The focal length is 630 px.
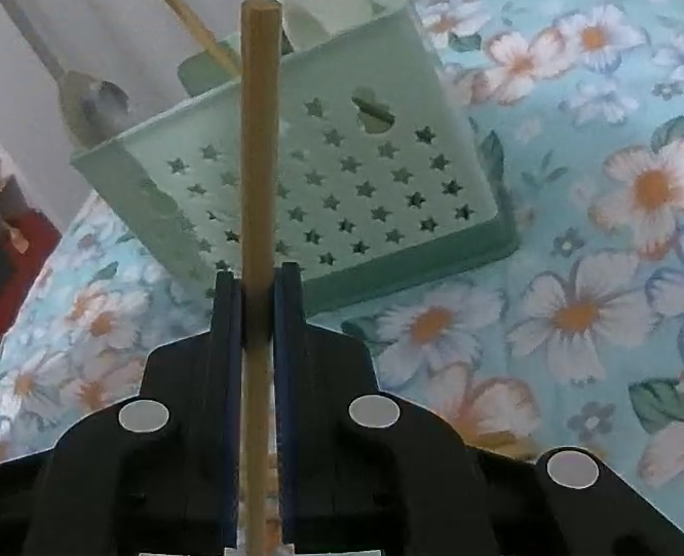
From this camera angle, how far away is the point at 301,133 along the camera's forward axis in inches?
10.59

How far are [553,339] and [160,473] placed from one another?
0.711 ft

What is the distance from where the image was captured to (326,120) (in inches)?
10.36

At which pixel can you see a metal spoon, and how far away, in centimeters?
[96,103], 31.2 centimeters

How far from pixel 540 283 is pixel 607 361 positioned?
0.056 meters

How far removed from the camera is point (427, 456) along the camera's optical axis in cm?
7.6

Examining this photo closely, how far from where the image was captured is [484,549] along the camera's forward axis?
0.063m

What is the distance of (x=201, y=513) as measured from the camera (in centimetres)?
7.0

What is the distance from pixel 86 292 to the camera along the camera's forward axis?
0.441m

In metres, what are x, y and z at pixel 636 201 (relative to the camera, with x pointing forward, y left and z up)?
(0.272, -0.138, 0.029)

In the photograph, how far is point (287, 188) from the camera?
0.292 meters

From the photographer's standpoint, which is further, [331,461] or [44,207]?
[44,207]

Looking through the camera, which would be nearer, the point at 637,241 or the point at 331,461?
the point at 331,461

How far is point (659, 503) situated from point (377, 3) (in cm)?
22.1

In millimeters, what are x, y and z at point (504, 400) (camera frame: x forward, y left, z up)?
(257, -68, -53)

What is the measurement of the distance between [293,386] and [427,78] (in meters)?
0.187

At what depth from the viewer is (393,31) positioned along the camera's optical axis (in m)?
0.230

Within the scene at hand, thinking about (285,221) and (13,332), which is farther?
(13,332)
